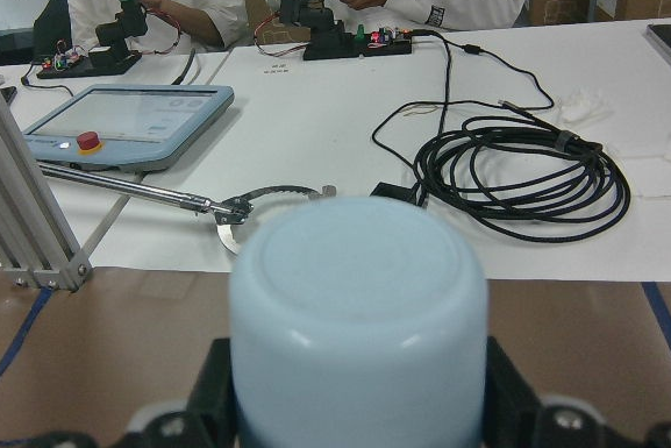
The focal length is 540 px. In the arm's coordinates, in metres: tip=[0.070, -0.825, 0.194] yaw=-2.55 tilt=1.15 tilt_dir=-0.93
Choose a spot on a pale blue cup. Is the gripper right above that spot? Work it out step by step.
Pale blue cup: pixel (357, 321)
Where the gripper would land: (352, 363)
Gap right in the image ≈ 0.003 m
Gap up in the image ≈ -0.035 m, ignoring height (the point only appears above the landing spot because of the viewpoint)
Image right, in the arm's axes = (cos(yaw), sin(yaw)) = (cos(-2.55), sin(-2.55)) = (-0.830, -0.558)
Image up, in the arm's axes = (-sin(yaw), cos(yaw)) = (0.558, -0.830)
Move = gap right × image right + gap up × image up = 0.003 × (-0.830, -0.558) + (-0.035) × (0.558, -0.830) = (-0.022, 0.027) m
Target = tip + move = (0.070, -0.825) + (-0.022, 0.027) = (0.048, -0.798) m
Distance to move = √((-0.022)² + 0.027²) = 0.035 m
Lined up (within 0.02 m)? 0.035 ≥ 0.02, so no
